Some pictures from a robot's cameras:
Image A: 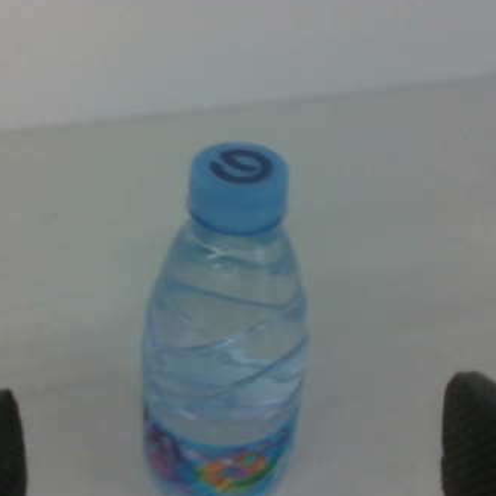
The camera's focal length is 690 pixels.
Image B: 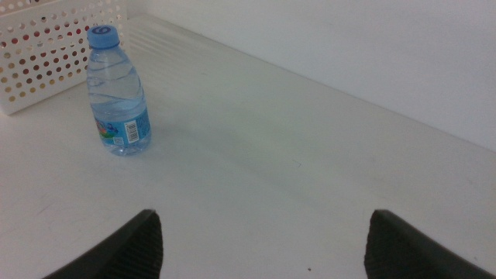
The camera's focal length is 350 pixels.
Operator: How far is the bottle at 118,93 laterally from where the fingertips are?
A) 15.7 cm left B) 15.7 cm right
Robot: A
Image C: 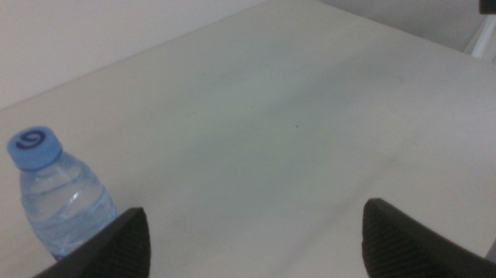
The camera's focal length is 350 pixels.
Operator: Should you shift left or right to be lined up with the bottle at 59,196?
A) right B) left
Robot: B
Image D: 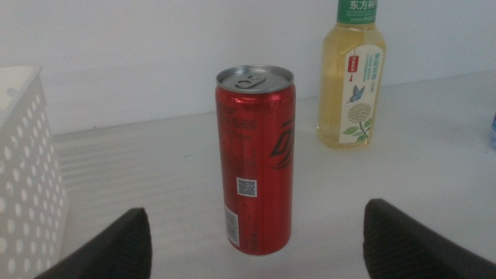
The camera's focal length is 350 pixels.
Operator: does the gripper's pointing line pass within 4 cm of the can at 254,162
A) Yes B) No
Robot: A
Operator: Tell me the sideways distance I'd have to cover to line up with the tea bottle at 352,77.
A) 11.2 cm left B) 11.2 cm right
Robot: B
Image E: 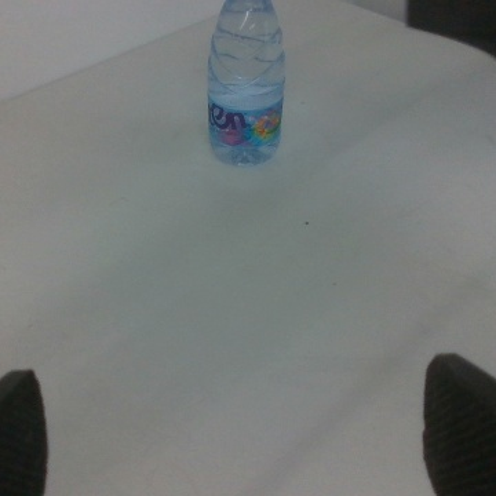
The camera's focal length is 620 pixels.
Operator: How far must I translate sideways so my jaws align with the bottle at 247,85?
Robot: 1.8 cm right
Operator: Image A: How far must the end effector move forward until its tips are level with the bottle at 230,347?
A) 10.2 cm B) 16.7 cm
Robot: A
